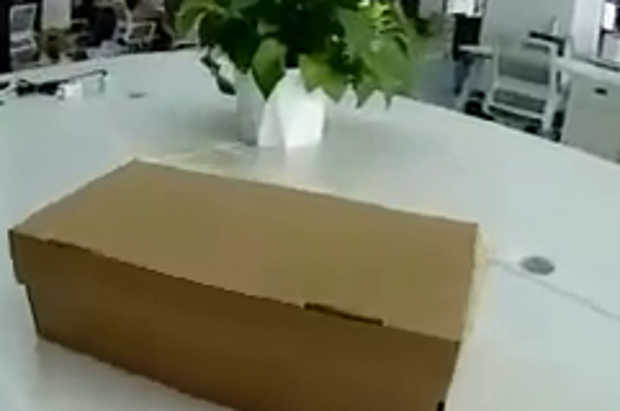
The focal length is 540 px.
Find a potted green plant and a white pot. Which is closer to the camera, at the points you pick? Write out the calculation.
Potted green plant: pixel (294, 34), depth ≈ 70.6 cm
White pot: pixel (286, 119), depth ≈ 79.6 cm
Depths: 70.6 < 79.6
Closer: potted green plant
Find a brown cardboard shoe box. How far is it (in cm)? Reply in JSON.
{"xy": [299, 309], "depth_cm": 27.3}
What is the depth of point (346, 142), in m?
0.89
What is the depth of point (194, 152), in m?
0.77
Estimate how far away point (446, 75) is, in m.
4.99
